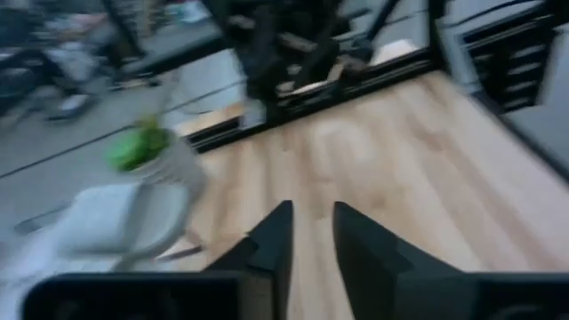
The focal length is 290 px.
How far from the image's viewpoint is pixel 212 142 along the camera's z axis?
0.690 meters

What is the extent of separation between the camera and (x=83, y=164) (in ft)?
8.919

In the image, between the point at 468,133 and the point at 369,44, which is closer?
the point at 369,44

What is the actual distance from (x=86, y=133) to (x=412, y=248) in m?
3.918

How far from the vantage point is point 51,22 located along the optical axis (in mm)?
3498

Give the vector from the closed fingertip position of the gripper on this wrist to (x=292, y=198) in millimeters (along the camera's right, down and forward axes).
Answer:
(0, 44, 397)

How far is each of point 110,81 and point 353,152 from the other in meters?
4.582

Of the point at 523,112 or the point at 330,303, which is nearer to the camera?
the point at 330,303

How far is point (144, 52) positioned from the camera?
3.126 feet

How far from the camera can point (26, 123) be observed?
421.8cm

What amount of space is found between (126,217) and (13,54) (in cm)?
450.7

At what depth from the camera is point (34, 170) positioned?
299.6 cm

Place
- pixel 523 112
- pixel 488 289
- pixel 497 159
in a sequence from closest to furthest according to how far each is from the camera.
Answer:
1. pixel 488 289
2. pixel 497 159
3. pixel 523 112

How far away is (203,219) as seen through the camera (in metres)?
0.546

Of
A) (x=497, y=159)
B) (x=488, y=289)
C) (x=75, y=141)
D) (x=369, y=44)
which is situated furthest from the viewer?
(x=75, y=141)

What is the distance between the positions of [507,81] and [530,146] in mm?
312

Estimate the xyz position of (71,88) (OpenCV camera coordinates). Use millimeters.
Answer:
(-2956, -1018, 3904)

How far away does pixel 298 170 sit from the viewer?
0.550m

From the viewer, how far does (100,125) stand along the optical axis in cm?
325.5

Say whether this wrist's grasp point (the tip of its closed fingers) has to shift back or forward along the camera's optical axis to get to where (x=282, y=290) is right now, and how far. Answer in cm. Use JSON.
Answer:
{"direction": "back", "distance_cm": 3.8}

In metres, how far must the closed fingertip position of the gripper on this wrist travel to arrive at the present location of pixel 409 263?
0.051

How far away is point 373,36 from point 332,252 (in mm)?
423

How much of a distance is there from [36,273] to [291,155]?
0.418 meters

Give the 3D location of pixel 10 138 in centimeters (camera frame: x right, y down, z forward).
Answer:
(-383.7, -33.9, 394.8)

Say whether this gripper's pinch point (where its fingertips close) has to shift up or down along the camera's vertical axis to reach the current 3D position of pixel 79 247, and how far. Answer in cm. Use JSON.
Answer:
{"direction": "down", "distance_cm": 6.6}

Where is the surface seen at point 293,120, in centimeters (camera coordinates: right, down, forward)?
(1.5, -9.7, 66.4)

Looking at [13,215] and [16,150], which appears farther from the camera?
[16,150]
